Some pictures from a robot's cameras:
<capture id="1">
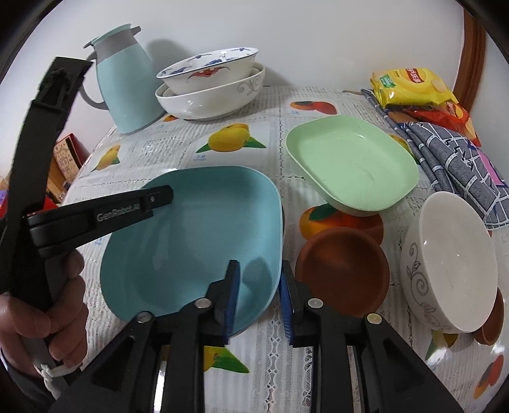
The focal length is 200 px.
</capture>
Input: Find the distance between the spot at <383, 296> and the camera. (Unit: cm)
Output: 10.9
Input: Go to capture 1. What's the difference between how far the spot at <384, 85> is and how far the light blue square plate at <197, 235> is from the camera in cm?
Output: 8.3
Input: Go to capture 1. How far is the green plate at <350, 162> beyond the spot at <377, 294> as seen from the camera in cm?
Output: 10.3
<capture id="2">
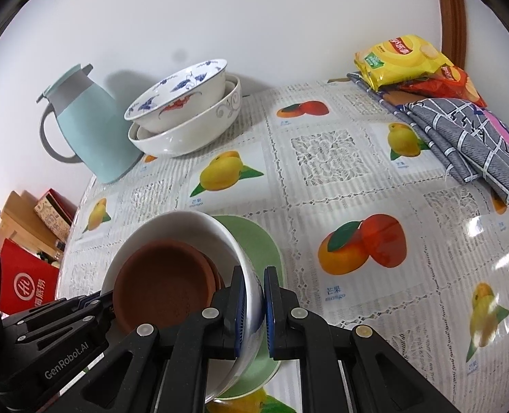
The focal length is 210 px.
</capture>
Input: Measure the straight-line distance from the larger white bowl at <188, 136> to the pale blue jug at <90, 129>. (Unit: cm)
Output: 20.1
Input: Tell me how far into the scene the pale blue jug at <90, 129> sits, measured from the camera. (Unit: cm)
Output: 26.0
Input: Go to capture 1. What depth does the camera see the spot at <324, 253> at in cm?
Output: 14.1
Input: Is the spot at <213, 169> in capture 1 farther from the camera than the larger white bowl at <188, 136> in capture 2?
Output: No
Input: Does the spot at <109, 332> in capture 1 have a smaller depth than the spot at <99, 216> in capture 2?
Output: Yes
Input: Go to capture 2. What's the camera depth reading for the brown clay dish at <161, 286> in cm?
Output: 12.1
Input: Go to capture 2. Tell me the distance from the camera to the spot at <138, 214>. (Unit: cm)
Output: 26.3
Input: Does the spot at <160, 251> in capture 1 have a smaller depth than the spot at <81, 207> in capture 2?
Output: Yes
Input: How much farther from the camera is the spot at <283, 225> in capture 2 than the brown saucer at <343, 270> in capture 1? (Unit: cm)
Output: 5.8
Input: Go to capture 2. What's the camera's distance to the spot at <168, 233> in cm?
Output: 13.9
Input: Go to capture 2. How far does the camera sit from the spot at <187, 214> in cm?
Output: 13.2
